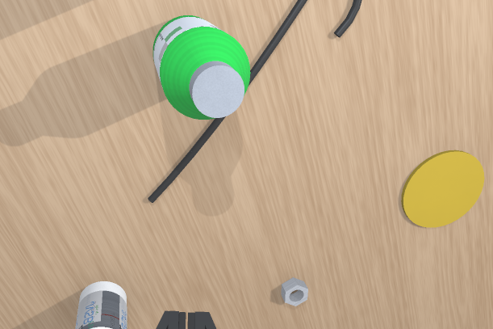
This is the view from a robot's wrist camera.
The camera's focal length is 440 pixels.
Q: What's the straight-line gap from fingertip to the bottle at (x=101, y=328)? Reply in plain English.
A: Straight-line range from the fingertips to the bottle at (x=101, y=328): 271 mm.
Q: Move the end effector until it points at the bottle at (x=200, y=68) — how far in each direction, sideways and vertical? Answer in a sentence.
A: Depth aside, aligning with the bottle at (x=200, y=68) needs a move of 6 mm right and 66 mm up.
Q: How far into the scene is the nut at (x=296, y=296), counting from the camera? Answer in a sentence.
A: The z-distance from the camera to the nut at (x=296, y=296) is 493 mm.
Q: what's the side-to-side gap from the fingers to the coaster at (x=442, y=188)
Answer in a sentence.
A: The lateral shift required before the jaws line up with the coaster at (x=442, y=188) is 261 mm right.
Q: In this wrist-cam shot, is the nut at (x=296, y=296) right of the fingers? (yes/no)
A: Yes.
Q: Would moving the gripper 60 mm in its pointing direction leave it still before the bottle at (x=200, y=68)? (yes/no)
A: Yes.
